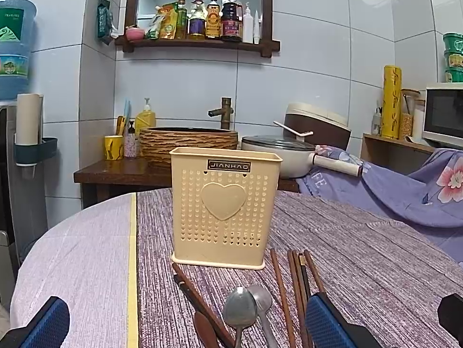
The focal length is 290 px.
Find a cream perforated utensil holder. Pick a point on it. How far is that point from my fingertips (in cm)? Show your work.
Where the fingertips would meet: at (188, 288), depth ≈ 13.1 cm
Cream perforated utensil holder: at (225, 208), depth ≈ 37.5 cm
Ahead = object depth − fingertip depth = 37.5 − 13.1 = 24.4 cm
Right of the fingertips ≈ 4.8 cm
Down from the fingertips ≈ -3.9 cm
Straight-line distance = √(ahead² + right² + down²) = √(24.4² + 4.8² + (-3.9)²) = 25.2 cm
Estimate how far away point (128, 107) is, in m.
1.315
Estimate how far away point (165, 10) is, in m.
1.126
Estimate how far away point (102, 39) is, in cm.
102.9
